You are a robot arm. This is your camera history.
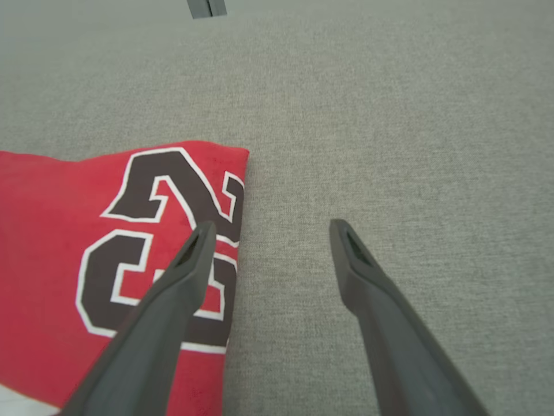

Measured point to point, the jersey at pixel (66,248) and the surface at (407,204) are 17.5 cm apart.
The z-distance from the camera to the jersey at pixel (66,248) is 12.3 cm.
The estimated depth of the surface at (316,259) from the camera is 15.2 cm.
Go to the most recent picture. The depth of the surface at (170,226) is 12.6 cm.
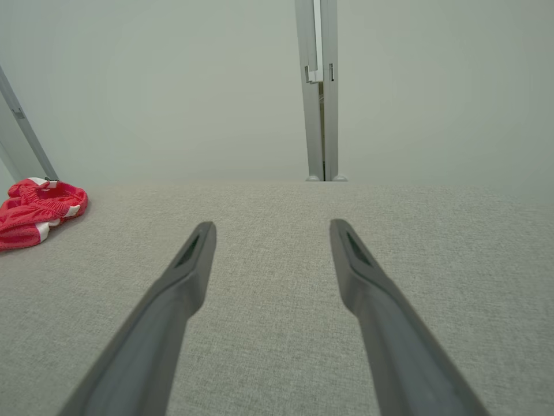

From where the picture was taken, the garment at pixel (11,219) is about 34.9 cm away.
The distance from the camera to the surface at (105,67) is 73.8 cm.
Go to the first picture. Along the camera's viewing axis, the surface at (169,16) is 57.9 cm out.
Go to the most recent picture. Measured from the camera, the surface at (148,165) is 87.6 cm away.
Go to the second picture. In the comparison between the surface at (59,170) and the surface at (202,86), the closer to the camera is the surface at (202,86).
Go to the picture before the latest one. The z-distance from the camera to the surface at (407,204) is 16.4 cm.
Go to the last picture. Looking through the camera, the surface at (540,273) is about 23.5 cm away.
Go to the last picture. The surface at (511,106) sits 56.4 cm from the camera.
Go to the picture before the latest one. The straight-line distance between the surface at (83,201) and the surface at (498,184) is 22.4 cm.
